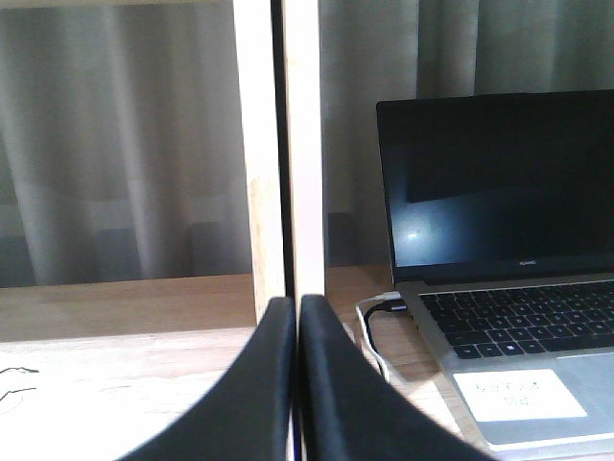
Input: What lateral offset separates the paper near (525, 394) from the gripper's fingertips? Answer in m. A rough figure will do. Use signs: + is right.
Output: 0.18
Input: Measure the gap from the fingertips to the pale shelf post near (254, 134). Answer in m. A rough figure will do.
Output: 0.15
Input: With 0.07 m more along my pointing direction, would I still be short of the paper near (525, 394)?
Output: yes
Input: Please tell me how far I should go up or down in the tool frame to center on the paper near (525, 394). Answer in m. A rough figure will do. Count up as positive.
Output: -0.19
